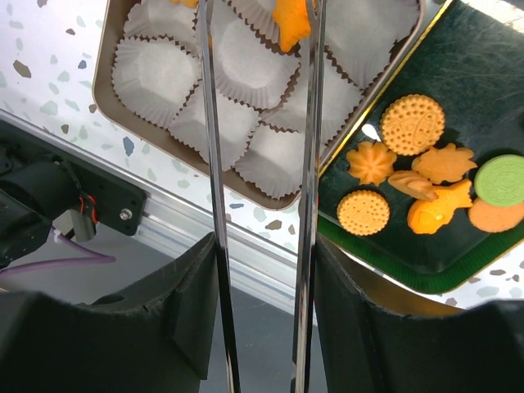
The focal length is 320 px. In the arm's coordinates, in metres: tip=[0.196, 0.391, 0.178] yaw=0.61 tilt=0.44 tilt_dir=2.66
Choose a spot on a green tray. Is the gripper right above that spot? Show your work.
Green tray: pixel (458, 49)
Where the gripper would land: (304, 142)
Error right in the picture ~ 0.108 m
Error up in the picture ~ 0.076 m
Picture right, in the arm's axes = (cos(yaw), sin(yaw)) = (cos(0.61), sin(0.61)) = (0.820, 0.573)
Picture up, in the arm's axes = (-sin(yaw), cos(yaw)) = (-0.573, 0.820)
Move = error right * picture right + error up * picture up = 0.108 * (0.820, 0.573) + 0.076 * (-0.573, 0.820) = (0.045, 0.124) m
New position = tip + move = (0.196, 0.391) + (0.045, 0.124) = (0.241, 0.515) m
Distance to move = sqrt(0.045**2 + 0.124**2) = 0.132 m
Lined up (within 0.02 m)? 0.132 >= 0.02, so no
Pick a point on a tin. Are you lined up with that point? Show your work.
Tin: pixel (105, 78)
Where the gripper would land: (304, 142)
Error right in the picture ~ -0.159 m
Error up in the picture ~ 0.054 m
Picture right, in the arm's axes = (cos(yaw), sin(yaw)) = (cos(0.61), sin(0.61)) = (0.820, 0.573)
Picture up, in the arm's axes = (-sin(yaw), cos(yaw)) = (-0.573, 0.820)
Move = error right * picture right + error up * picture up = -0.159 * (0.820, 0.573) + 0.054 * (-0.573, 0.820) = (-0.161, -0.047) m
New position = tip + move = (0.196, 0.391) + (-0.161, -0.047) = (0.035, 0.344) m
Distance to move = sqrt((-0.161)**2 + (-0.047)**2) = 0.168 m
Lined up (within 0.02 m)? 0.168 >= 0.02, so no
